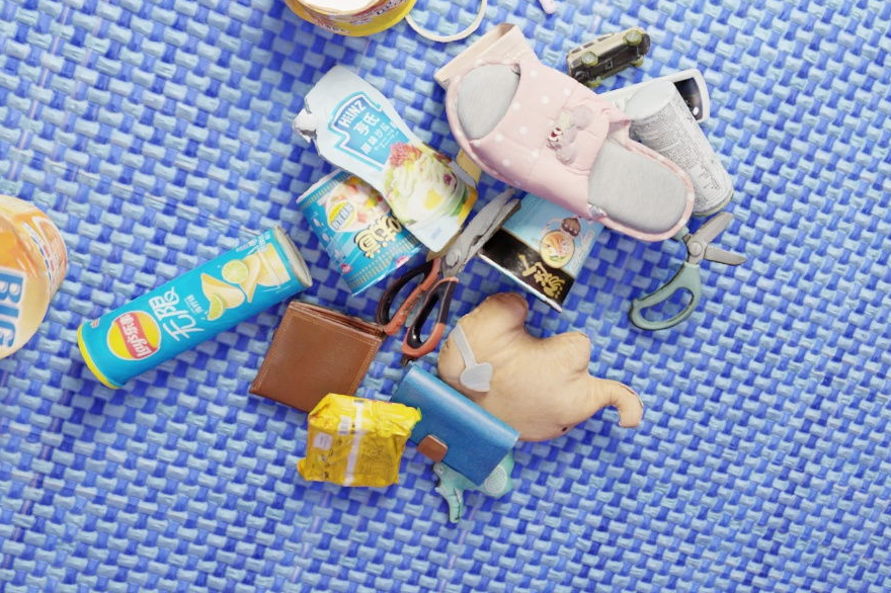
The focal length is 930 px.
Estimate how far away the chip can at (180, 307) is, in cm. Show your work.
Edges: (85, 363), (301, 255)
True size parallel to the image plane ≈ 23.4 cm
Size in pixels = √((301 − 85)² + (363 − 255)²) = 241 px
Distance from the camera = focal length × true size / size in pixels = 930 × 23.4 / 241 = 90.3 cm
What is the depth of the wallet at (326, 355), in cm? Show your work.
Edges: (340, 312), (296, 410)
True size parallel to the image plane ≈ 10.9 cm
Size in pixels = √((340 − 296)² + (410 − 312)²) = 107 px
Distance from the camera = focal length × true size / size in pixels = 930 × 10.9 / 107 = 94.7 cm
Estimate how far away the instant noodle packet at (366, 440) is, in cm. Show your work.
Edges: (307, 418), (410, 434)
True size parallel to the image plane ≈ 10.7 cm
Size in pixels = √((410 − 307)² + (434 − 418)²) = 104 px
Distance from the camera = focal length × true size / size in pixels = 930 × 10.7 / 104 = 95.7 cm
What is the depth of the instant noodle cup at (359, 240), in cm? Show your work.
Edges: (322, 176), (387, 276)
True size parallel to the image plane ≈ 11.7 cm
Size in pixels = √((387 − 322)² + (276 − 176)²) = 119 px
Distance from the camera = focal length × true size / size in pixels = 930 × 11.7 / 119 = 91.4 cm
